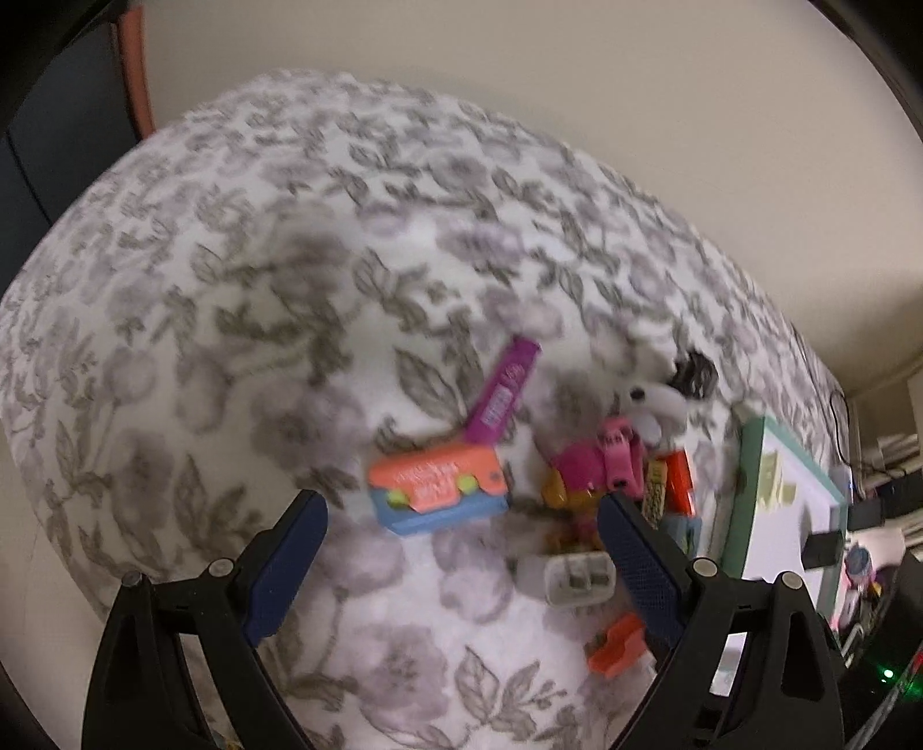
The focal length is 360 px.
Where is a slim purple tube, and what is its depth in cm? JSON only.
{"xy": [501, 392], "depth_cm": 21.6}
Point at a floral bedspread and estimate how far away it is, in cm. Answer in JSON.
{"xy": [289, 292], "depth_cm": 22.4}
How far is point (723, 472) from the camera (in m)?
0.245
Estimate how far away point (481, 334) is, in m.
0.242
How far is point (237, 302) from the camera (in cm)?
21.3
